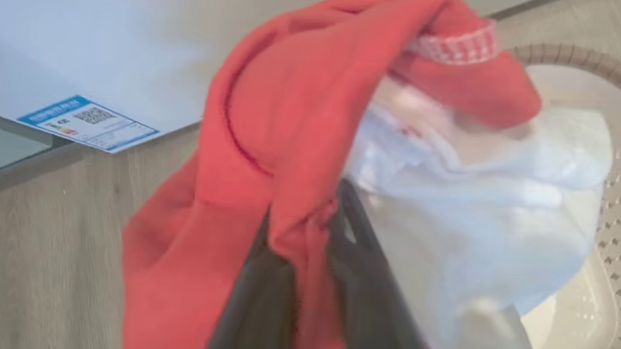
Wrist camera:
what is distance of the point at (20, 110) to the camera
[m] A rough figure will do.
Somewhere near 0.34 meters.
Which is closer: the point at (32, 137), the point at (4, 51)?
The point at (4, 51), it seems.
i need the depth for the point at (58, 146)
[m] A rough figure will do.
About 0.44 meters from the camera.
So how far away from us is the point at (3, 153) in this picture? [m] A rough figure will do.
Maybe 0.42 meters.
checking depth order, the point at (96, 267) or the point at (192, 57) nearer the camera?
The nearer one is the point at (192, 57).
